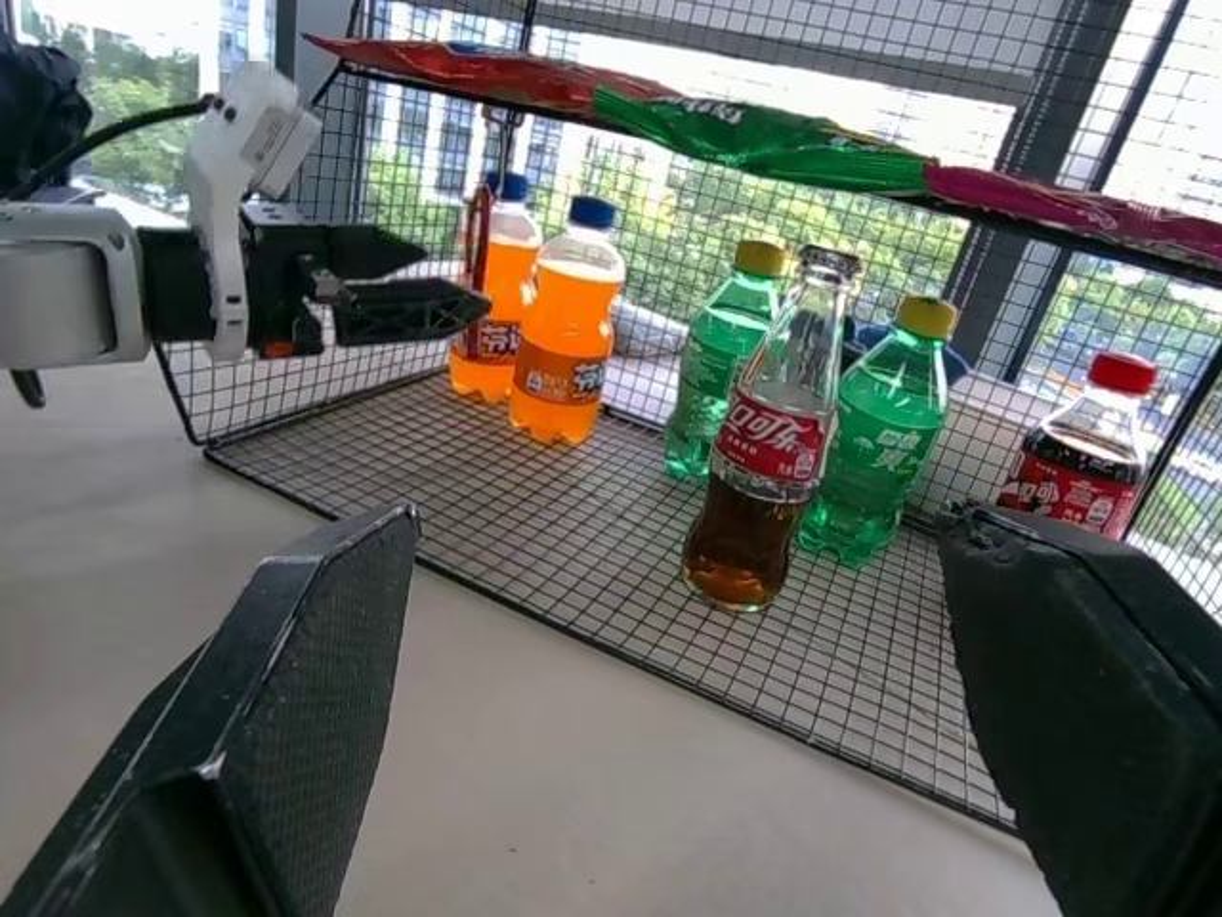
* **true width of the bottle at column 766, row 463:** 4.5cm
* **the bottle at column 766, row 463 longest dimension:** 17.6cm
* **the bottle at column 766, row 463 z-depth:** 34.3cm
